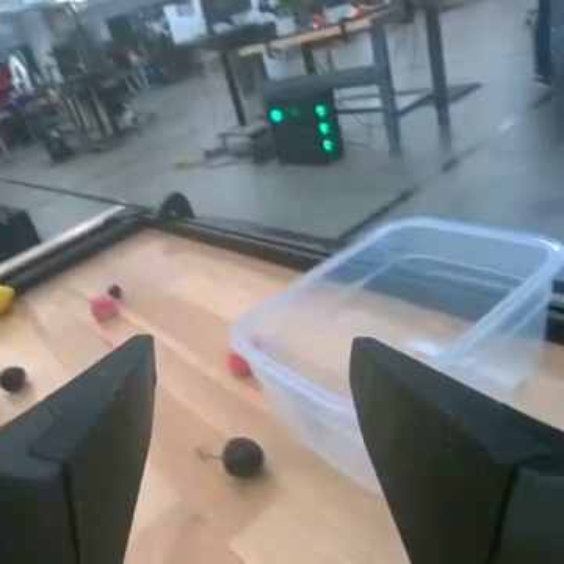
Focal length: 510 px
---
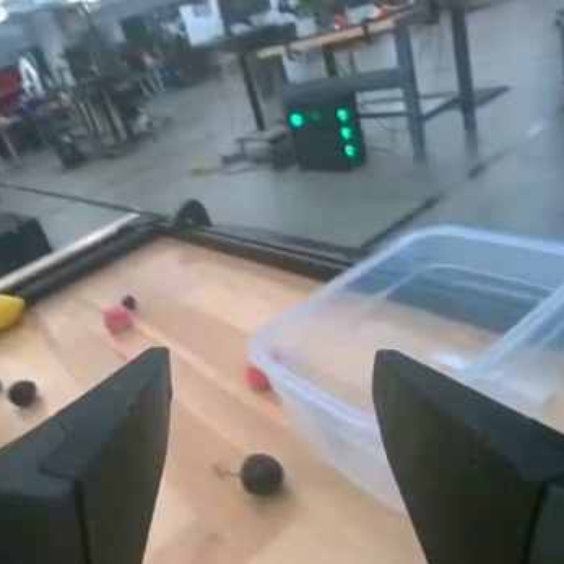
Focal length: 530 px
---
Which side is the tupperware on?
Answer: right
